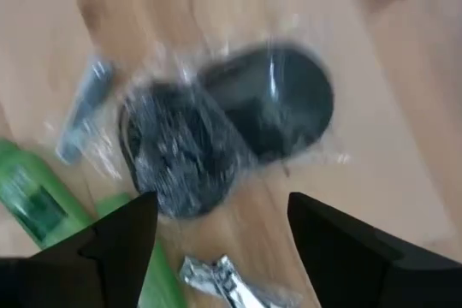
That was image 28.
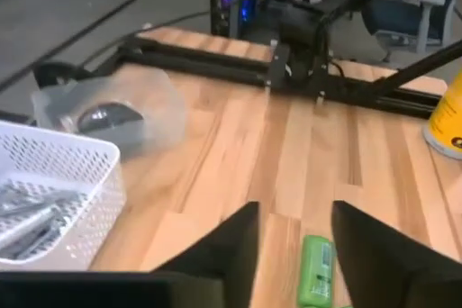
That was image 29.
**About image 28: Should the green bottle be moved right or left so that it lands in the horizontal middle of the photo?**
right

